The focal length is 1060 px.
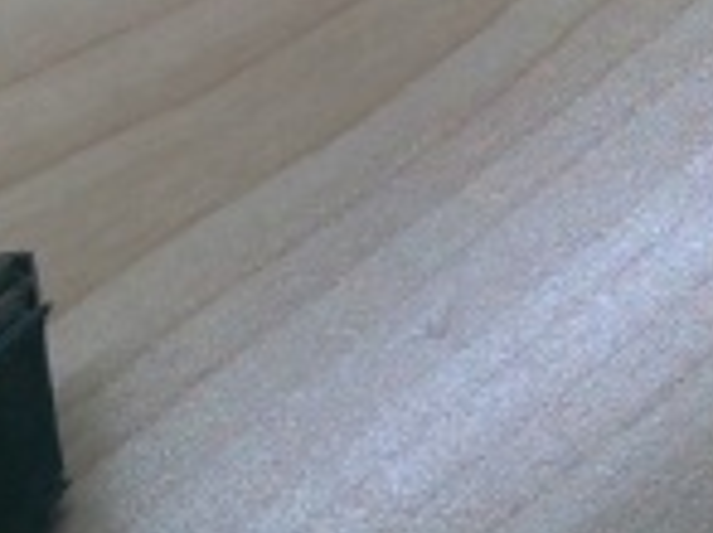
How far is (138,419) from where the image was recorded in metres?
0.10

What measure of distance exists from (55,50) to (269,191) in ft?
0.10

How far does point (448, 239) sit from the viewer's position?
0.11 meters

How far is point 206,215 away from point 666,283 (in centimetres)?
5.0

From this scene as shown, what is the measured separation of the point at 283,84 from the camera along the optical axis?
12.4cm

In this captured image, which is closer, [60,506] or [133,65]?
[60,506]

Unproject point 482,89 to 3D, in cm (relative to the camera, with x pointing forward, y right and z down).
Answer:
(12.3, 1.5, -2.0)

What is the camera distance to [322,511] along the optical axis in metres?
0.10

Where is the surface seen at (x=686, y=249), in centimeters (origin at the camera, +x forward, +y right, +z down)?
(11.2, 3.6, -0.2)

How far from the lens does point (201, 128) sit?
121 mm

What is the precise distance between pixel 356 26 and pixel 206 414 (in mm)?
51

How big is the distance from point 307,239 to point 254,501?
29 mm

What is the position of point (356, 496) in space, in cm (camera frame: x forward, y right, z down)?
(10.1, 0.0, 2.2)

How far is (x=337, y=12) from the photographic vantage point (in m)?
0.13

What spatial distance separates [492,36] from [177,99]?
37 millimetres

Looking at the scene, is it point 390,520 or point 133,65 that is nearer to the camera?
point 390,520

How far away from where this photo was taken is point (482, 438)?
4.05 inches

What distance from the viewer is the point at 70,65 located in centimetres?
12.6

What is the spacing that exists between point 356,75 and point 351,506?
0.167ft

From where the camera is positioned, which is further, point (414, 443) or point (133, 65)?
point (133, 65)

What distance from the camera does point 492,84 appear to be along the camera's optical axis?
123 millimetres
